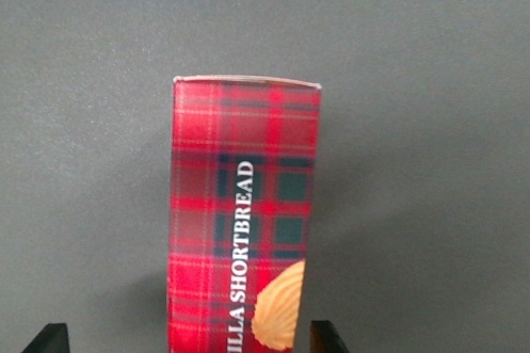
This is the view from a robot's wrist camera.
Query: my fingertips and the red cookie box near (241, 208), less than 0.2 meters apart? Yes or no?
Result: yes
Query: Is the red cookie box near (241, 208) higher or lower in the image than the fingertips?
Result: higher
